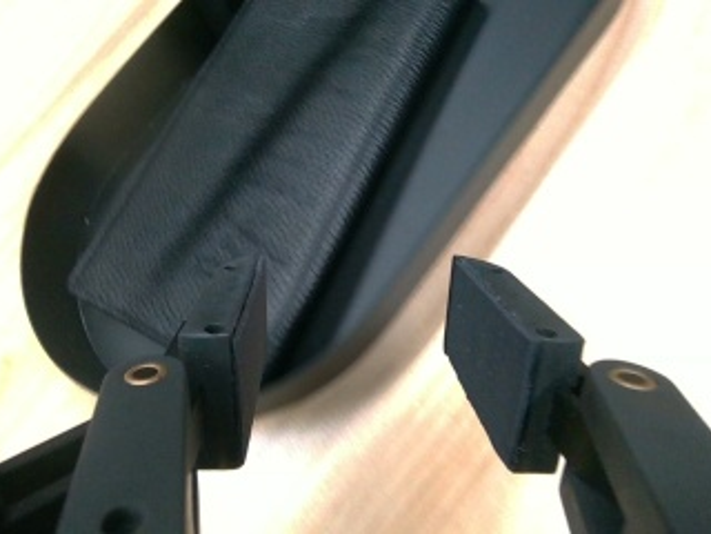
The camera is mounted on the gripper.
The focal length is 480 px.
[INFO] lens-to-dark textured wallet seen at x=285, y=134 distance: 188 mm
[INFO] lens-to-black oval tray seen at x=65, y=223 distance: 190 mm
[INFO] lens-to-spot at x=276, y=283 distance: 167 mm
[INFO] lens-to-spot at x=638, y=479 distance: 57 mm
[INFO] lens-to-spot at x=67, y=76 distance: 252 mm
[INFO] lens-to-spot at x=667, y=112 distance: 178 mm
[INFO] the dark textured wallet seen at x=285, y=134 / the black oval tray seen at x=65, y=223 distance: 99 mm
